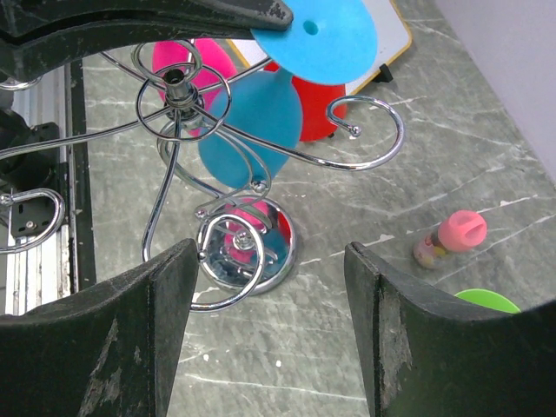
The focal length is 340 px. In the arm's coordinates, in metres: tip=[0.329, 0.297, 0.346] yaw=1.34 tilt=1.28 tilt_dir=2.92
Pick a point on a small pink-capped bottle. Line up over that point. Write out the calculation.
Small pink-capped bottle: at (462, 232)
Where the gripper would land: (288, 316)
Offset right in the image ≈ 0.188 m
Offset up in the image ≈ 0.074 m
Image right, in the arm's axes = (cos(yaw), sin(yaw)) = (cos(1.34), sin(1.34)) = (0.229, 0.973)
Image up, in the arm's axes = (-sin(yaw), cos(yaw)) = (-0.973, 0.229)
Move = offset right * image right + offset up * image up = 0.188 * (0.229, 0.973) + 0.074 * (-0.973, 0.229) = (-0.029, 0.200) m
Target = tip + move = (0.329, 0.297) + (-0.029, 0.200) = (0.300, 0.497) m
Length of the move = sqrt((-0.029)^2 + 0.200^2) = 0.202 m
Lined up already (within 0.02 m)? 0.202 >= 0.02, so no
